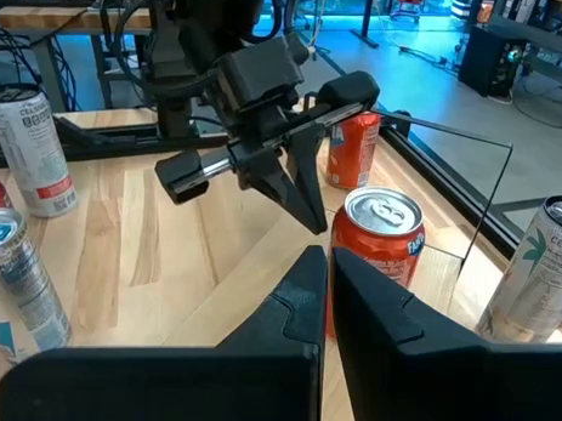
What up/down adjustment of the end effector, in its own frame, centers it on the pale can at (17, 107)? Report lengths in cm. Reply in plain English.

Just 0.3cm up.

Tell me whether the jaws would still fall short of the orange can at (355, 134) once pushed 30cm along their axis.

yes

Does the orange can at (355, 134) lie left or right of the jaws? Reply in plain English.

The orange can at (355, 134)? right.

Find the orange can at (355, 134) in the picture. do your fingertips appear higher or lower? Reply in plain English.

In the picture, the fingertips appear lower than the orange can at (355, 134).

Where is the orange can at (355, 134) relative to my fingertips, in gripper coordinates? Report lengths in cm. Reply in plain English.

Go 6.8cm right, 4.7cm down and 43.6cm forward.

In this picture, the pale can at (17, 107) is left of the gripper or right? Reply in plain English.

Should be left.

